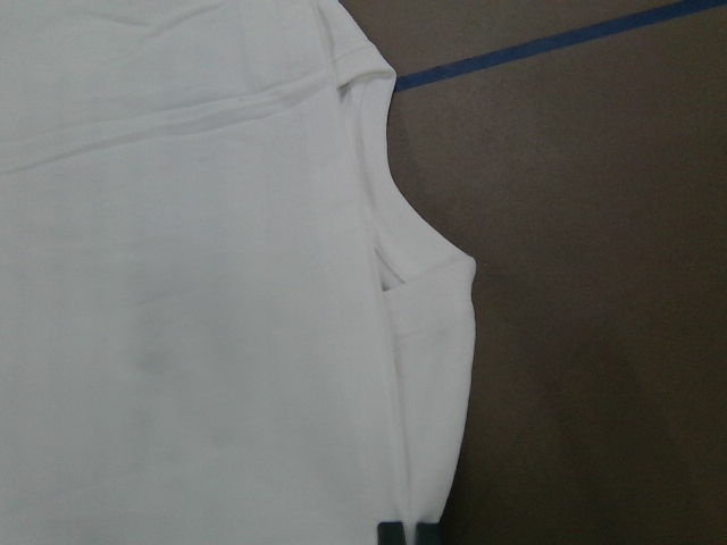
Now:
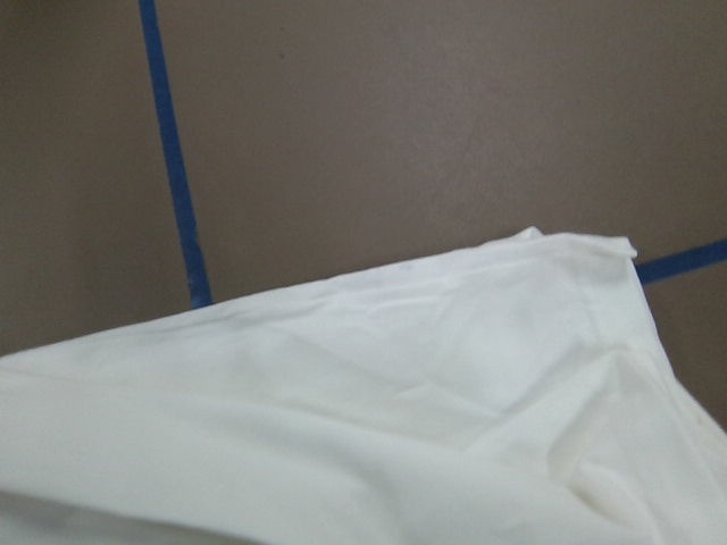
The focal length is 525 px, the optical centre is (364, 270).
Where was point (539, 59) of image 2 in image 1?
out of view
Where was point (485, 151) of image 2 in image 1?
out of view
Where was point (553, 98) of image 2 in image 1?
out of view
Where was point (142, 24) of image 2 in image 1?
out of view
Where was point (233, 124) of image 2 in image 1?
out of view
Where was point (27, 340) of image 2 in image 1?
out of view
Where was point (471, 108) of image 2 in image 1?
out of view
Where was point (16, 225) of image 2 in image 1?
out of view
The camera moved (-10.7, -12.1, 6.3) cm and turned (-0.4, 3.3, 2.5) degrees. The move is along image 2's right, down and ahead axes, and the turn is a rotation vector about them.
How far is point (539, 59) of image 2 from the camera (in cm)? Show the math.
Match in image 1: out of view, so can't triangulate
Depth by eye ≈ 29.1 cm
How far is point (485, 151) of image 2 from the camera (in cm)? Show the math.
Match in image 1: out of view, so can't triangulate
Depth by eye ≈ 27.3 cm
